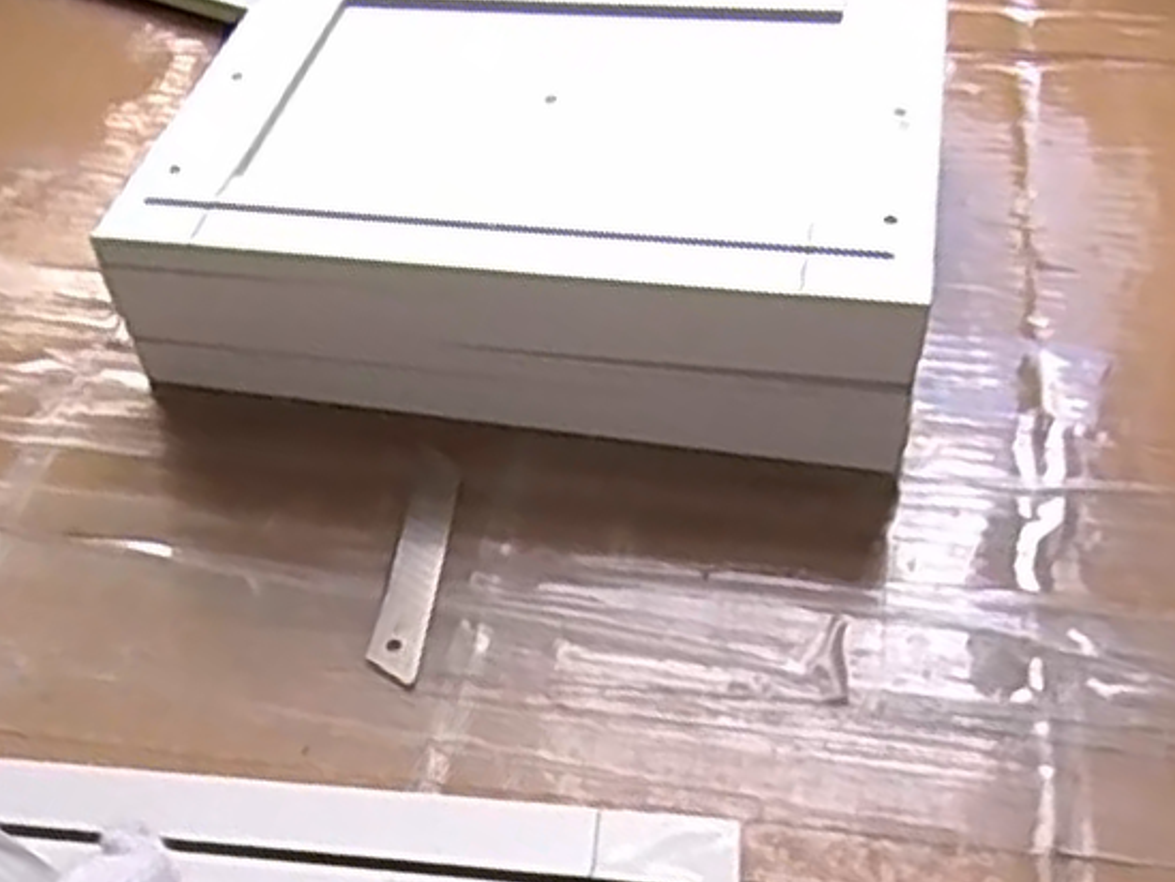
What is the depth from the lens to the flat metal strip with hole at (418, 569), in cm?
47.2
